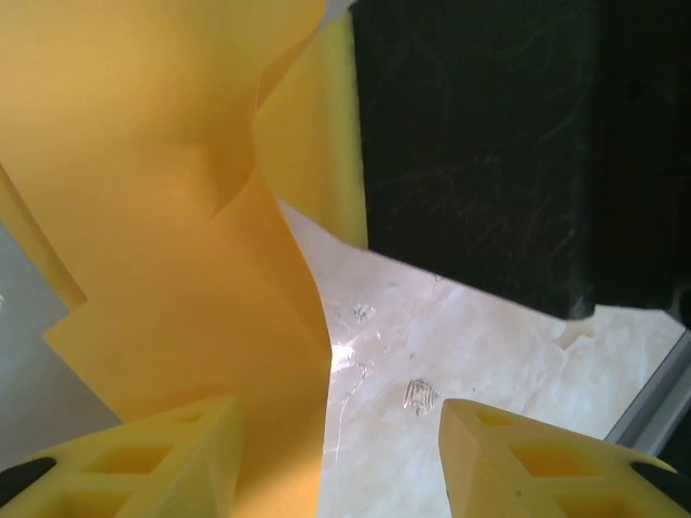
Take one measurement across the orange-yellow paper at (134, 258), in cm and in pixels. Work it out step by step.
Physical span ≈ 6.8 cm
Endpoints: (31, 258), (301, 258)
Span in pixels = 301 - 31 = 270 px
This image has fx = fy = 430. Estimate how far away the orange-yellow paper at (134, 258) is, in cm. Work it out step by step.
Depth = focal length × physical span / span in pixels = 430 × 6.8 / 270 = 10.8 cm
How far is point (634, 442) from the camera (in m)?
0.25
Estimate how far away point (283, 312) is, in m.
0.13
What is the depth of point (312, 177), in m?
0.07
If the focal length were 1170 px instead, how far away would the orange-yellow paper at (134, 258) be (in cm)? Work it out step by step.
Depth = focal length × physical span / span in pixels = 1170 × 6.8 / 270 = 29.5 cm
